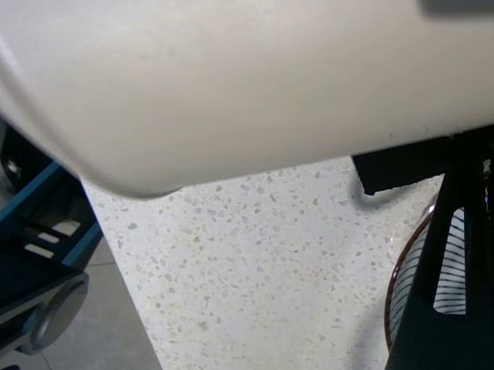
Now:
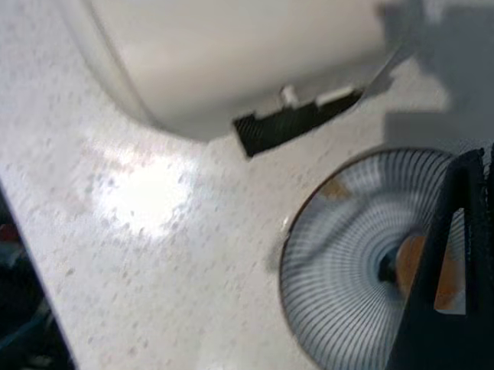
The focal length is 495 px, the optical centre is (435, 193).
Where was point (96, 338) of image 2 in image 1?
[165, 297]
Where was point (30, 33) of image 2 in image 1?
out of view
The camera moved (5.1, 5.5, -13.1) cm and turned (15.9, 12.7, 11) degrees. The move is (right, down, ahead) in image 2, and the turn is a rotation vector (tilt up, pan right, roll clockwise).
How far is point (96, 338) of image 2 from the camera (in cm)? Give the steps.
Match in image 1: (165, 297)
Lens distortion: small
Corrected for the turn = (165, 297) rotated by (-15.9, -12.7, -11) degrees = (-3, 571)
Disparity in y = 571 - 338 = 233 px
Pixels from centre = 571 - 193 = 378 px
Depth = (focal length * move down - pixels from centre * move ahead) / disparity = (495 * 5.5 - 378 * (-13.1)) / 233 = (2722.5 - (-4951.8)) / 233 = 7674.3 / 233 = 32.9 cm
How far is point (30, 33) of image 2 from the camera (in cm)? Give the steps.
Match in image 1: out of view, so can't triangulate
Depth: about 29.7 cm
